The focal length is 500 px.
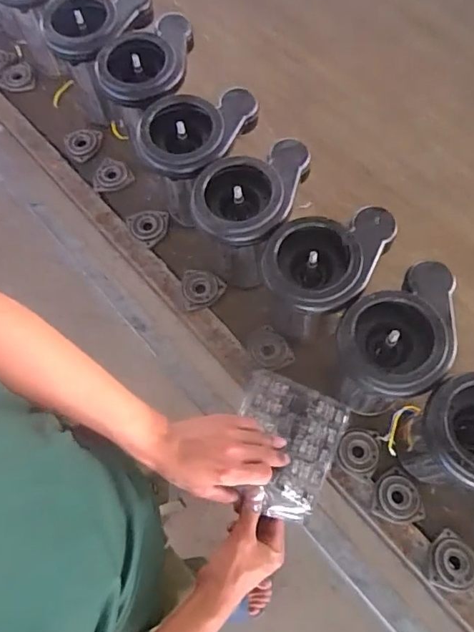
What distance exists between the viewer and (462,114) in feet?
2.879

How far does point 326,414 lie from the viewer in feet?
2.210

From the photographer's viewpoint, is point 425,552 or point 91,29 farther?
point 91,29

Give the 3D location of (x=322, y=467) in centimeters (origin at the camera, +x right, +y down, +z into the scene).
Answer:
(11.0, 19.3, 63.5)

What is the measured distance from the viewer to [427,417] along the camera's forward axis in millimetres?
519

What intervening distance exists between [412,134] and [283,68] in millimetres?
273

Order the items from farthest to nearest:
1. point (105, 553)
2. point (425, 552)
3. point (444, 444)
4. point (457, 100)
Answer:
point (457, 100) > point (425, 552) > point (444, 444) > point (105, 553)

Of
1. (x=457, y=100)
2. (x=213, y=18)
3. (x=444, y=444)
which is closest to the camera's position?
(x=444, y=444)

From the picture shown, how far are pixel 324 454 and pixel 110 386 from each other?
29.3 centimetres

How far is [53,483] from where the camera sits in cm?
40.6

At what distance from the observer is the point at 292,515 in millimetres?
598

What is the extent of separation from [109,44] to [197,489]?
64.2 centimetres

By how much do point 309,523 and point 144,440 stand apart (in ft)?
0.832

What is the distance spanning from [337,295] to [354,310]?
1.03 inches

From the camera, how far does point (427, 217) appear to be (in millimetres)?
797

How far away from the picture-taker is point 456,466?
489mm

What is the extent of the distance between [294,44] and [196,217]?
1.763 feet

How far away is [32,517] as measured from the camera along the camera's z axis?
0.364m

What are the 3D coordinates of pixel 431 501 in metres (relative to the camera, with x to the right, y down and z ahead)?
(0.258, 0.246, 0.657)

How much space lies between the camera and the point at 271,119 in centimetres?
91.1

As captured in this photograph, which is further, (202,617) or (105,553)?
(202,617)

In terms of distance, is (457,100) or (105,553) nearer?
(105,553)

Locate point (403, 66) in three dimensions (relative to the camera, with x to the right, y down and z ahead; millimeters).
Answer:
(308, -457, 925)
